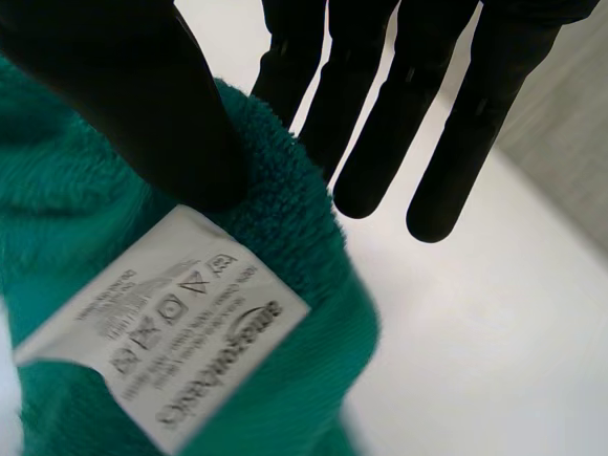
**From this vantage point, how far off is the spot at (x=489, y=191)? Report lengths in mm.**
It's about 516 millimeters away.

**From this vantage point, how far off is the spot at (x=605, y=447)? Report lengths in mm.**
It's about 288 millimeters away.

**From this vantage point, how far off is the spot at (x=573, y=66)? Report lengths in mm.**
It's about 528 millimeters away.

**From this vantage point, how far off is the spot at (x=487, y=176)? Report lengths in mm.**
It's about 547 millimeters away.

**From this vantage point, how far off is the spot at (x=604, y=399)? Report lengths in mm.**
It's about 327 millimeters away.

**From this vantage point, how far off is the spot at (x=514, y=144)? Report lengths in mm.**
It's about 590 millimeters away.

